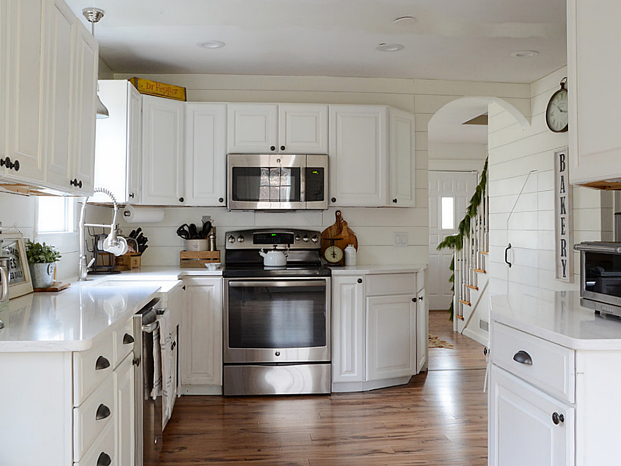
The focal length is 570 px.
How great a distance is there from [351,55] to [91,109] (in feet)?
6.87

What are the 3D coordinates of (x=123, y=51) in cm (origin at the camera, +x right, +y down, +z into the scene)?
(-136, -132, 413)

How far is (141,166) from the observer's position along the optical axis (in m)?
4.14

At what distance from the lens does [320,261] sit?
4652 mm

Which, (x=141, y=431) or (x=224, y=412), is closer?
(x=141, y=431)

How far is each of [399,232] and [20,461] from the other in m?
3.67

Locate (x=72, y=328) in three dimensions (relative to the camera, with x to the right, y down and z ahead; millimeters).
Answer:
(-753, 301, 1798)

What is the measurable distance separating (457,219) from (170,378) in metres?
6.29

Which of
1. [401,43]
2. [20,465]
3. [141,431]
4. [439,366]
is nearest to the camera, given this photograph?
[20,465]

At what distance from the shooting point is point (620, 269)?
1.90m

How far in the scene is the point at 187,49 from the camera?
4.08 metres

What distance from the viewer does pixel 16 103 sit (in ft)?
6.35

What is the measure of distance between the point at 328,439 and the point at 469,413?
1036mm

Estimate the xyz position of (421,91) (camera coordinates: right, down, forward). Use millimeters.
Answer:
(956, -1218, 4843)

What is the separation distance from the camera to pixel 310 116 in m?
4.44

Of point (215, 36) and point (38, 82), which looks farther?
point (215, 36)

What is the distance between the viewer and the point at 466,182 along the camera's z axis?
848 centimetres

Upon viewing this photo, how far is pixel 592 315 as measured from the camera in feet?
6.94

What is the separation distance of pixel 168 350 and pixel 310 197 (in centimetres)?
188

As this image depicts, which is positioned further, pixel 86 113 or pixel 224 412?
pixel 224 412

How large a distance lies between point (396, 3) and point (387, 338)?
235cm

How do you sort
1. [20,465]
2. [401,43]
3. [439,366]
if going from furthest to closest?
[439,366], [401,43], [20,465]

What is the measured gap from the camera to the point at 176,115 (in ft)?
14.2
